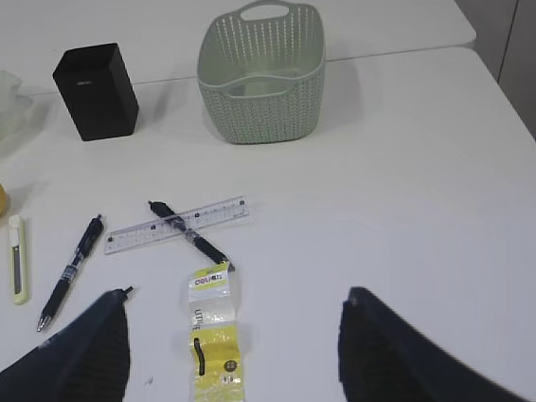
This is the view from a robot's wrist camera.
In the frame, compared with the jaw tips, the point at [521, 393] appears lower.
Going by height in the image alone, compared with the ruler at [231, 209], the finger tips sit lower.
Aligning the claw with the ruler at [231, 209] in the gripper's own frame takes 0.8 centimeters to the right and 13.7 centimeters down.
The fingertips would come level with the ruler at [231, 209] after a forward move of 35.2 centimeters.
